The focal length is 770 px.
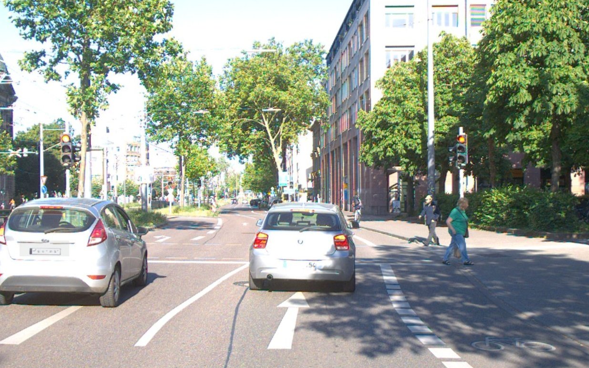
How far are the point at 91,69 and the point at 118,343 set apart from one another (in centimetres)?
2148

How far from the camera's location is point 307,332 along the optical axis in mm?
8978

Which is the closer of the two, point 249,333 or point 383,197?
point 249,333

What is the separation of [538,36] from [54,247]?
22227 mm

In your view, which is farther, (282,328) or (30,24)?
(30,24)

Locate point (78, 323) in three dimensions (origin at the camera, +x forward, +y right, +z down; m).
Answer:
(9.39, -2.63, 1.62)

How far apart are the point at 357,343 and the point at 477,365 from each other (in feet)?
4.79

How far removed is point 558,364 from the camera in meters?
7.41

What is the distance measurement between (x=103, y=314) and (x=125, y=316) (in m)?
0.38

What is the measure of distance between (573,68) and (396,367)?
25.4m

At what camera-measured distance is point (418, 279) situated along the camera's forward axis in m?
14.6

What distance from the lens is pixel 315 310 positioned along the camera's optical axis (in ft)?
35.3

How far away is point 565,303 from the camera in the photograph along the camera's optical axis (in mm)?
11209

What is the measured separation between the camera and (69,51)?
83.2 ft

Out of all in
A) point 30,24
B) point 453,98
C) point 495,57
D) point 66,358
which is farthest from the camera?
point 453,98

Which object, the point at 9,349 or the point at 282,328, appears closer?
the point at 9,349

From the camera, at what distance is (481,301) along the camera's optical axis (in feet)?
38.6

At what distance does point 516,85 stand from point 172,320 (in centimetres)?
2138

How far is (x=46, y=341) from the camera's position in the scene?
325 inches

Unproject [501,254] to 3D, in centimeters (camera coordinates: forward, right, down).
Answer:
(2097, 566, 183)

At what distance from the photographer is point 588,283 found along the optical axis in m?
13.4

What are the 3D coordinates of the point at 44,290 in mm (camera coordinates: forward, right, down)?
(9985, -3236, 1317)

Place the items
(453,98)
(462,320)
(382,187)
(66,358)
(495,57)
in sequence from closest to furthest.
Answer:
(66,358)
(462,320)
(495,57)
(453,98)
(382,187)
